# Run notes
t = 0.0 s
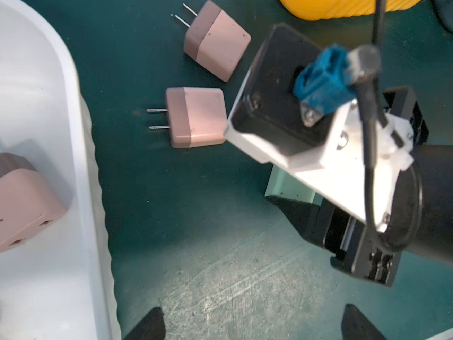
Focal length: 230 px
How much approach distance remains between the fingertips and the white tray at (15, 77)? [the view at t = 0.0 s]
107 mm
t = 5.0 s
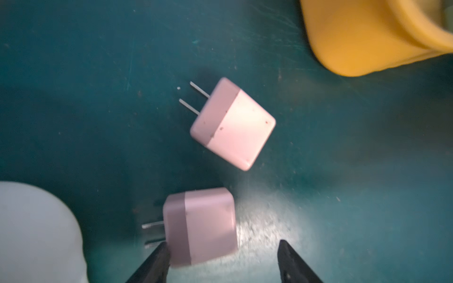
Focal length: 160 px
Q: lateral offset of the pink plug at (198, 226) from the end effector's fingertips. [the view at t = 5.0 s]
16 mm left
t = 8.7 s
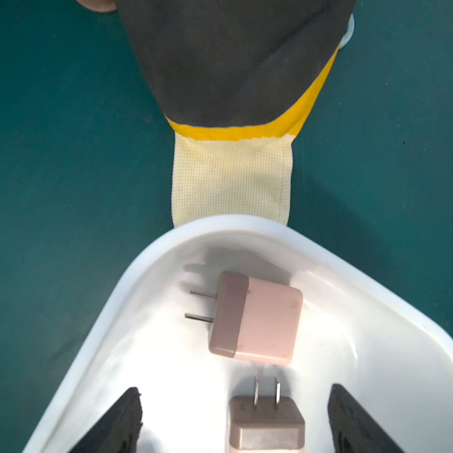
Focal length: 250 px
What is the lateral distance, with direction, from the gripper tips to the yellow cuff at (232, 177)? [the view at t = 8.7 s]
2 mm left
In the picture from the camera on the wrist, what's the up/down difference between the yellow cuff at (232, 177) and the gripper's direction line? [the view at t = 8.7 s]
51 mm up
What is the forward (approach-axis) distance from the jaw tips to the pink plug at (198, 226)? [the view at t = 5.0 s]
5 mm
